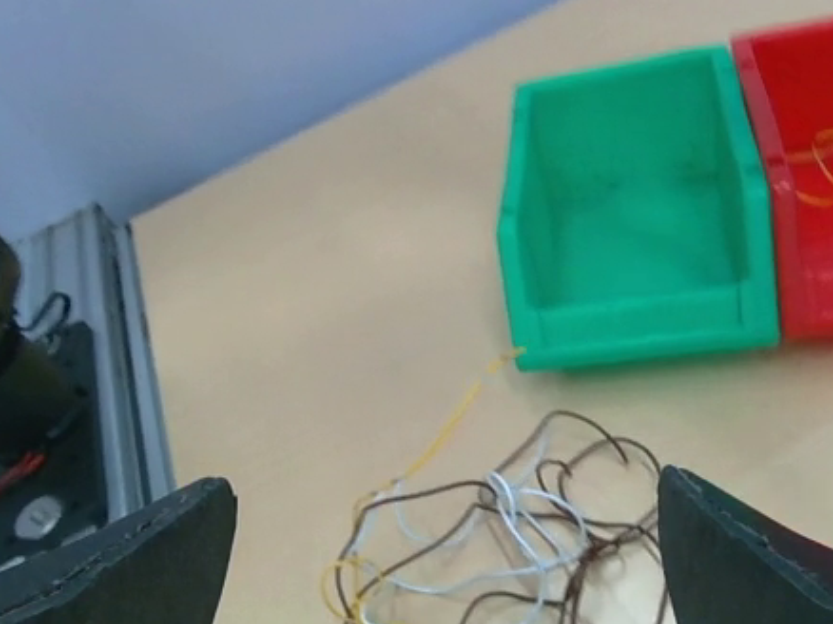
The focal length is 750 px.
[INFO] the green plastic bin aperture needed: 118 millimetres
